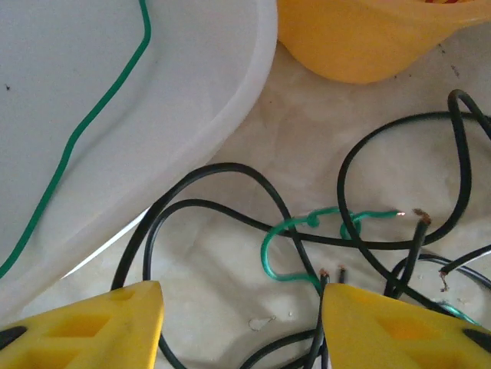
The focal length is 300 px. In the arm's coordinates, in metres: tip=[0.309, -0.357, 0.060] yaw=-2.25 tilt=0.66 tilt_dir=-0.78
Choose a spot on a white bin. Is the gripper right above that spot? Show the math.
White bin: pixel (191, 77)
Spot straight below the gripper: (235, 282)
Error right in the image ≈ -0.023 m
Error up in the image ≈ 0.095 m
Image right, in the arm's axes = (cos(yaw), sin(yaw)) = (cos(-2.25), sin(-2.25)) = (-0.628, -0.778)
Image up, in the arm's axes = (-sin(yaw), cos(yaw)) = (0.778, -0.628)
Move = error right × image right + error up × image up = -0.023 × (-0.628, -0.778) + 0.095 × (0.778, -0.628) = (0.088, -0.042) m
Target = tip + move = (0.309, -0.357) + (0.088, -0.042) = (0.397, -0.399) m
Distance to move = √(0.088² + (-0.042)²) = 0.098 m
Lined up (within 0.02 m)? 0.098 ≥ 0.02, so no
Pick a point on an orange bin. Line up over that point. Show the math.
Orange bin: pixel (361, 46)
Spot straight below the gripper: (235, 282)
Error right in the image ≈ 0.042 m
Error up in the image ≈ 0.087 m
Image right, in the arm's axes = (cos(yaw), sin(yaw)) = (cos(-2.25), sin(-2.25)) = (-0.628, -0.778)
Image up, in the arm's axes = (-sin(yaw), cos(yaw)) = (0.778, -0.628)
Move = error right × image right + error up × image up = 0.042 × (-0.628, -0.778) + 0.087 × (0.778, -0.628) = (0.041, -0.087) m
Target = tip + move = (0.309, -0.357) + (0.041, -0.087) = (0.350, -0.444) m
Distance to move = √(0.041² + (-0.087)²) = 0.096 m
Lined up before the move (within 0.02 m)? 0.096 ≥ 0.02, so no
